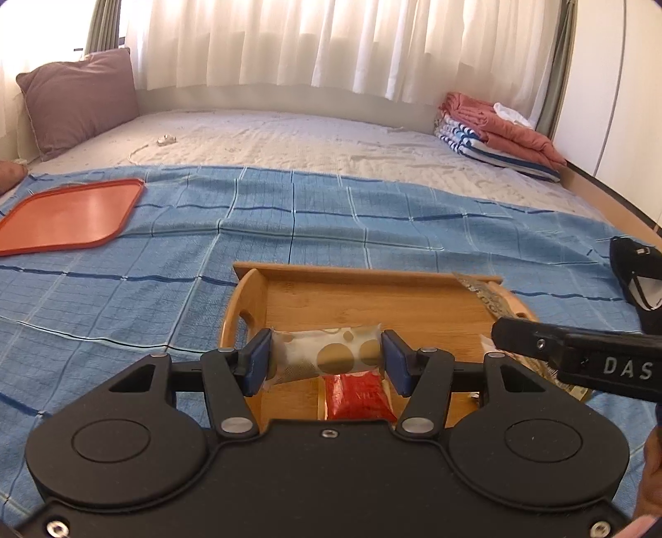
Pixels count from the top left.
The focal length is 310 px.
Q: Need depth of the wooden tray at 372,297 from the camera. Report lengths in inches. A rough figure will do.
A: 14 inches
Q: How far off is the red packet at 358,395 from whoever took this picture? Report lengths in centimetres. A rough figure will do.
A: 21 centimetres
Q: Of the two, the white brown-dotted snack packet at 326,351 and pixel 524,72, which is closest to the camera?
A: the white brown-dotted snack packet at 326,351
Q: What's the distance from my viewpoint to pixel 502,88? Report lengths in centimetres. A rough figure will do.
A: 126 centimetres
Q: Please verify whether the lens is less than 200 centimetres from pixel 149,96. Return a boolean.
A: true
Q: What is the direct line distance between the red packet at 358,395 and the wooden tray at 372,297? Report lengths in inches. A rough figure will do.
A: 6 inches
